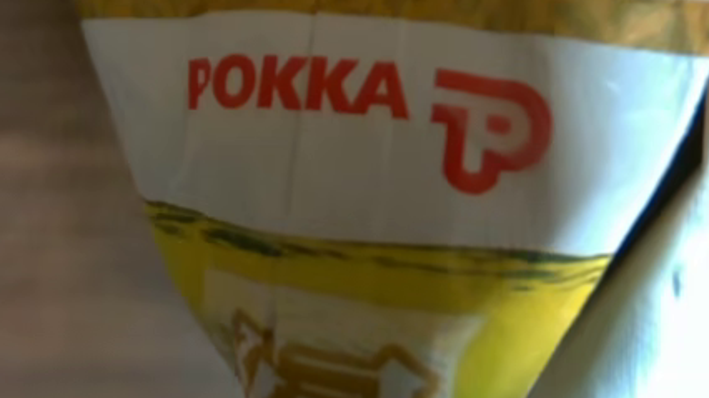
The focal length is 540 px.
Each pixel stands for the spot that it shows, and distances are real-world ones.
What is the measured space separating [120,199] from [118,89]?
0.04 metres

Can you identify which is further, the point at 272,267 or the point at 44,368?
the point at 44,368

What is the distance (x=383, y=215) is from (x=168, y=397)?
4.39 inches

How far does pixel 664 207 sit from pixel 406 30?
0.09m

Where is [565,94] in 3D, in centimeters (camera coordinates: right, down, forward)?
(3.0, -1.5, 7.7)

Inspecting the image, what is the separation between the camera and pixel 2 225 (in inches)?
4.83

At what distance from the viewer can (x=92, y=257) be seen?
128 millimetres

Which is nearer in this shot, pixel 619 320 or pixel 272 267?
pixel 272 267

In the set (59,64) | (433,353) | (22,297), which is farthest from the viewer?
(22,297)

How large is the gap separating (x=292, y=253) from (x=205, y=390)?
0.10m

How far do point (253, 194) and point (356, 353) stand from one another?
0.087 feet

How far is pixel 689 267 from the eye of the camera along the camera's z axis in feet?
0.45

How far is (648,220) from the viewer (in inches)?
5.27

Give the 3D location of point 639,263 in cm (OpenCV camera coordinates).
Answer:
(7.2, 1.6, 13.7)

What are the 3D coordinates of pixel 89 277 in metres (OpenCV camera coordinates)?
(-0.065, 0.019, 0.131)

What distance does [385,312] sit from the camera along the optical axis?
7.3 centimetres

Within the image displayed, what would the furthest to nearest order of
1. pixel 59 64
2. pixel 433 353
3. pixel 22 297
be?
pixel 22 297 → pixel 59 64 → pixel 433 353

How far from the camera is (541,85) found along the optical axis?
0.08m

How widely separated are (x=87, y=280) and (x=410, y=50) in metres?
0.10

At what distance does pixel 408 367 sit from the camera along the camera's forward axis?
72 millimetres

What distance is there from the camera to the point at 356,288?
7.3 cm

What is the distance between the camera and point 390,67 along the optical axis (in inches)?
2.96

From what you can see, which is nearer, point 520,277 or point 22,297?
point 520,277
